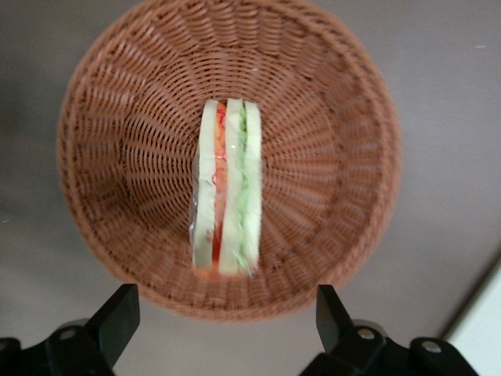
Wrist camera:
Query: Which vertical way does the arm shift, in its camera's picture, to aim straight at the basket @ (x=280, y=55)?
Result: up
Query: How far is the basket displaced sideways from the gripper fingers? Answer in m.
Result: 0.038 right
Query: What is the depth value of the basket? Answer in m. Just the number.
Result: 0.270
